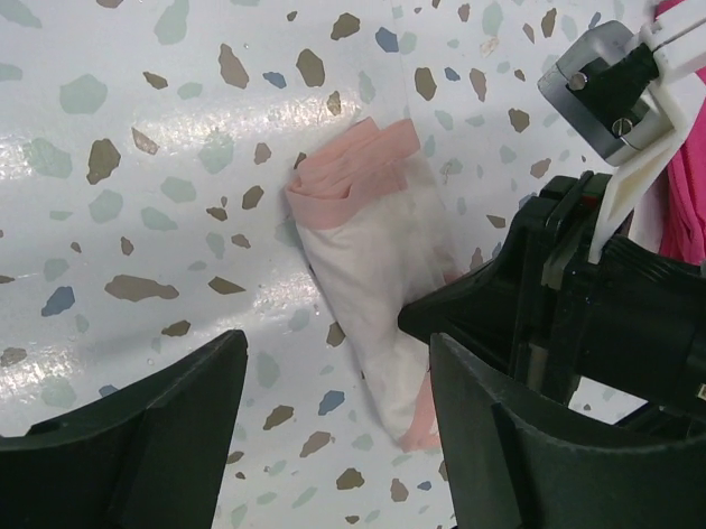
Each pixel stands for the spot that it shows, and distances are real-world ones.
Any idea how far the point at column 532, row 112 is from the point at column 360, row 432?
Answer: 241 millimetres.
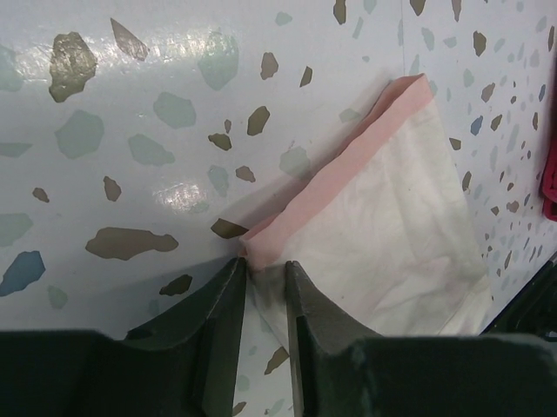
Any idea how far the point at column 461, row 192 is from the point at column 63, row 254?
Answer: 221 millimetres.
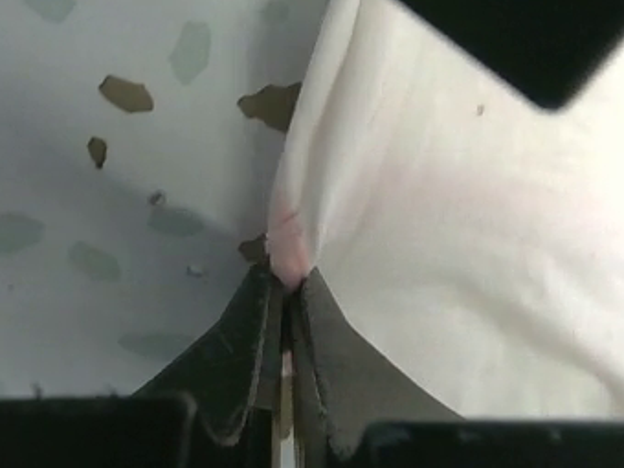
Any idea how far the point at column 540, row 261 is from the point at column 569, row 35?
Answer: 144 millimetres.
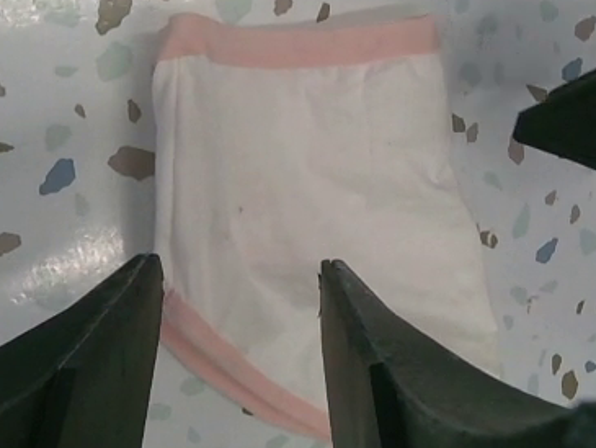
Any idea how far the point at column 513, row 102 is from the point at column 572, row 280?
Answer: 118 millimetres.
